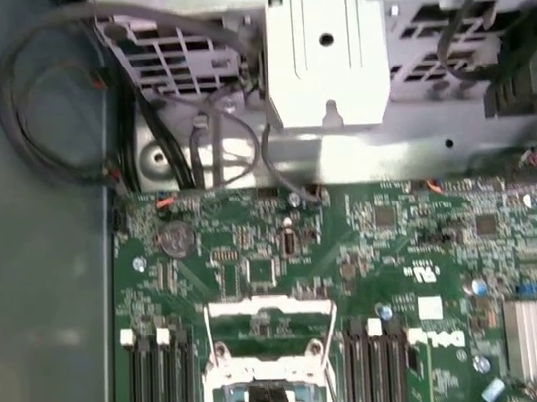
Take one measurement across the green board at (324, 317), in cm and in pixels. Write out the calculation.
Real span ≈ 22.4 cm
Opposite edges: (115, 317), (502, 317)
Apparent span = 502 − 115 = 387 px
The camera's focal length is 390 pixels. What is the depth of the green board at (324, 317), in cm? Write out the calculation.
Depth = focal length × real span / apparent span = 390 × 22.4 / 387 = 22.6 cm
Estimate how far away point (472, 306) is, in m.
0.223
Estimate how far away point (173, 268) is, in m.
0.235
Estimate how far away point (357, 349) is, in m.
0.220
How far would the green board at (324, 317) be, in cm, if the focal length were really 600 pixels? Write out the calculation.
Depth = focal length × real span / apparent span = 600 × 22.4 / 387 = 34.7 cm
